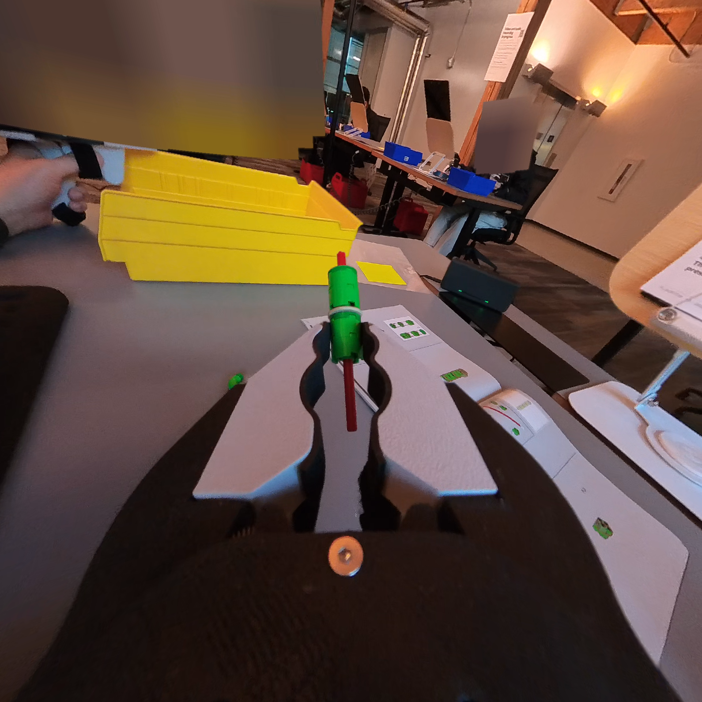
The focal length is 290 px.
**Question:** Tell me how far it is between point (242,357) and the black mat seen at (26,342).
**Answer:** 0.158 metres

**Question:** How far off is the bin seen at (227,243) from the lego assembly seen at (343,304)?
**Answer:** 0.270 metres

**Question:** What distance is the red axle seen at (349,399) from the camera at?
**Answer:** 0.142 metres

